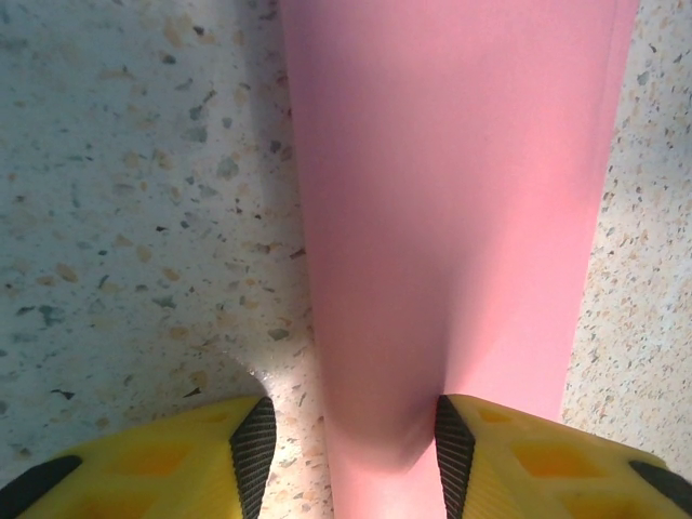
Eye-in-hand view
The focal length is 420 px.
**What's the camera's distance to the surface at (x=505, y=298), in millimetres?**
about 113 mm

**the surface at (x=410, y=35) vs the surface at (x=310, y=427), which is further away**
the surface at (x=310, y=427)

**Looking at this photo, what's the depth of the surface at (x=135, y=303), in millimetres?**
about 72 mm

